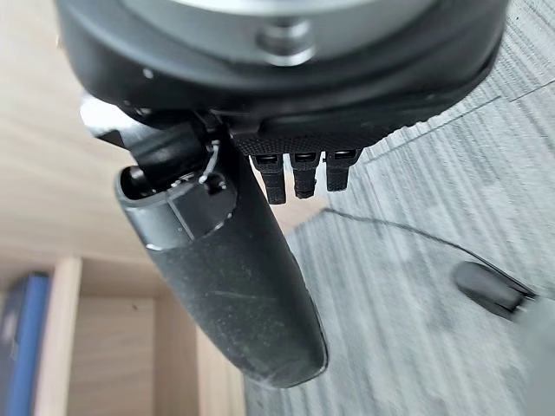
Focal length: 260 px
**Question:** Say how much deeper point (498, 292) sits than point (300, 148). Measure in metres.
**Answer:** 0.390

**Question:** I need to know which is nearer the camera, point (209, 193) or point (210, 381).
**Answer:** point (209, 193)

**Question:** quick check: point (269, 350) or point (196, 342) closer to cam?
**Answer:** point (269, 350)

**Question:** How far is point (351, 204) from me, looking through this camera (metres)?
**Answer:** 0.695

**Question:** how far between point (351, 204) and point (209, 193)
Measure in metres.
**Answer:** 0.672

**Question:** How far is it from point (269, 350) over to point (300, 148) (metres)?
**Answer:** 0.063

